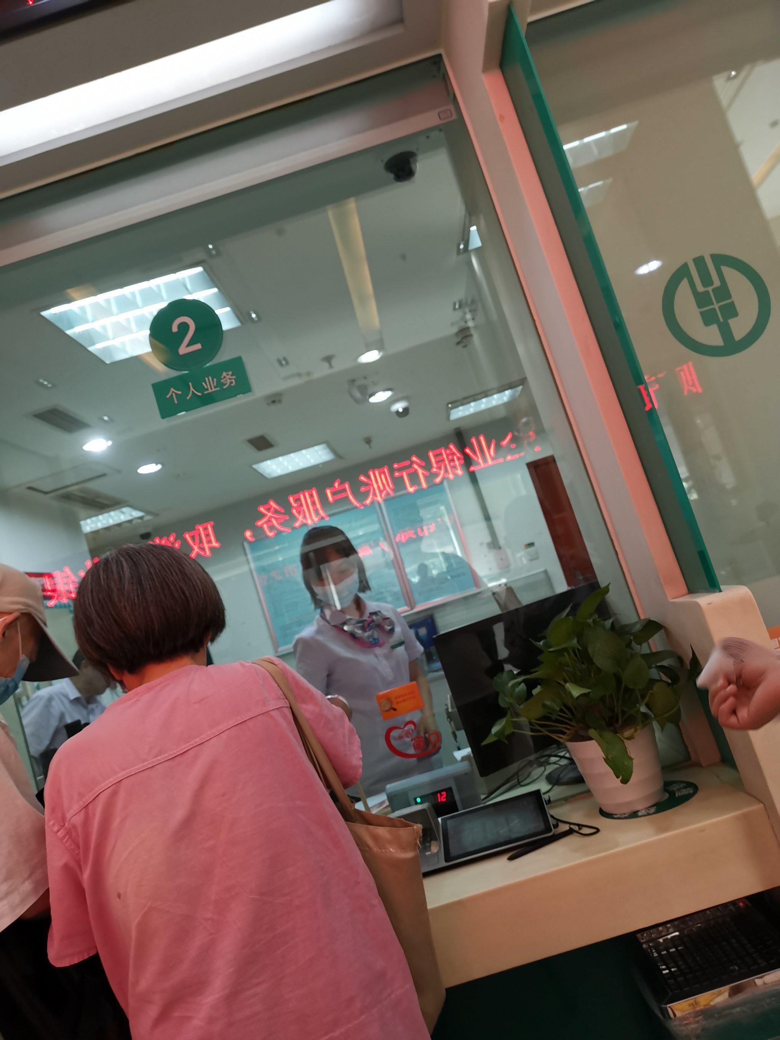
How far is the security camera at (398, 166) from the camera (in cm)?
251.9
